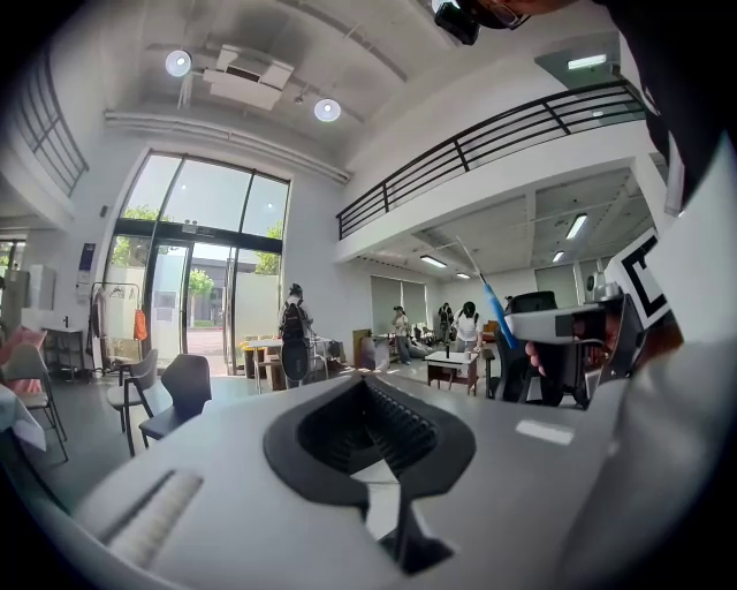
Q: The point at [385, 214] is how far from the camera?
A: 117.9 in
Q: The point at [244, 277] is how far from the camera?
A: 122.7 in
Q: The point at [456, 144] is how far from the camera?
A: 84.0 in
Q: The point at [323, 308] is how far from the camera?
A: 155.3 in
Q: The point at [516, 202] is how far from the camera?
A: 80.0 in
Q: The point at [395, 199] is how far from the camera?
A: 122.8 in
